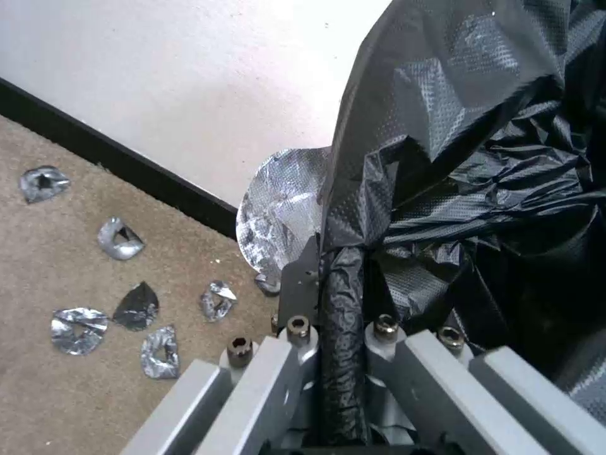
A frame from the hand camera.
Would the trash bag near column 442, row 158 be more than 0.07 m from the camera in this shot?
yes
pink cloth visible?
no
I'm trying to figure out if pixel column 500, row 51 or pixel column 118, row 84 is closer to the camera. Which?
Closer: pixel column 500, row 51
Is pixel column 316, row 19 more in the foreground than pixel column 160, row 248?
yes
